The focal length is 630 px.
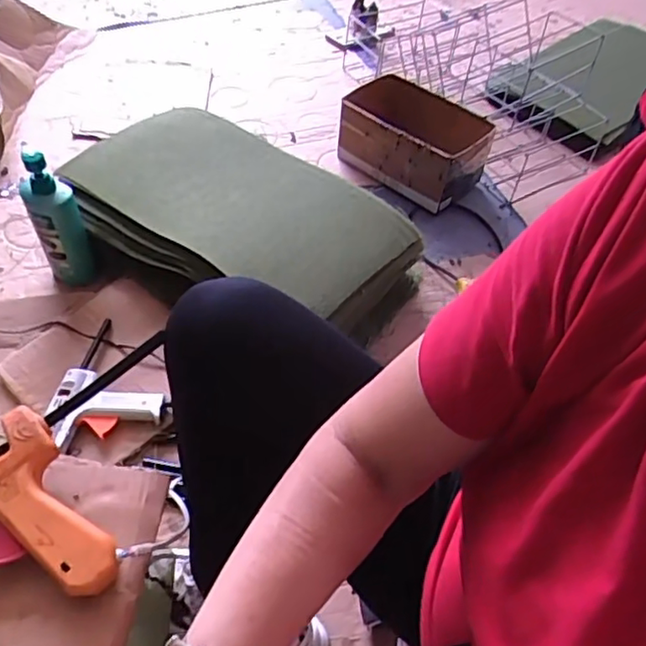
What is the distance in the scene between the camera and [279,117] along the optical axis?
59.02 inches

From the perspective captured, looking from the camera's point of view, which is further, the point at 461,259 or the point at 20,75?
the point at 20,75

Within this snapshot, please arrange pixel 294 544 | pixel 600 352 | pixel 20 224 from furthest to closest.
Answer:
1. pixel 20 224
2. pixel 294 544
3. pixel 600 352

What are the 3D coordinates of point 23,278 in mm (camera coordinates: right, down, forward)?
(-532, -78, 1112)

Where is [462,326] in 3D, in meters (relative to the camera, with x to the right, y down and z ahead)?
(0.078, 0.002, 0.349)

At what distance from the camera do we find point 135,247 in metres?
1.030

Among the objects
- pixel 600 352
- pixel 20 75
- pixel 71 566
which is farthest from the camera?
pixel 20 75

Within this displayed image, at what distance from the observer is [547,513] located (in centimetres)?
30.5

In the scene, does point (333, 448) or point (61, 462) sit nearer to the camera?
point (333, 448)

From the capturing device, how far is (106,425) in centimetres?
90.7

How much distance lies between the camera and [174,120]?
1.238m

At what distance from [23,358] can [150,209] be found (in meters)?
0.309

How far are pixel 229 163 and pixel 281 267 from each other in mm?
265

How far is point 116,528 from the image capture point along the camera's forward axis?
51.9 centimetres

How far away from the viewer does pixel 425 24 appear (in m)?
1.705

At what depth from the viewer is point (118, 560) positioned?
1.584 feet

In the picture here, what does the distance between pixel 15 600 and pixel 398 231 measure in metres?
0.791

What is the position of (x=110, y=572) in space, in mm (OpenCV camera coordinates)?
(-162, 190, 475)

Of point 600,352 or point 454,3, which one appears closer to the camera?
point 600,352

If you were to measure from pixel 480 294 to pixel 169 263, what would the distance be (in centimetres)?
74.2

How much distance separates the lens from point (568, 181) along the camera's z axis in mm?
1413

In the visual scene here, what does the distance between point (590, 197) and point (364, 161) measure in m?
1.096

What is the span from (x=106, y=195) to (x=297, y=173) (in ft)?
1.084
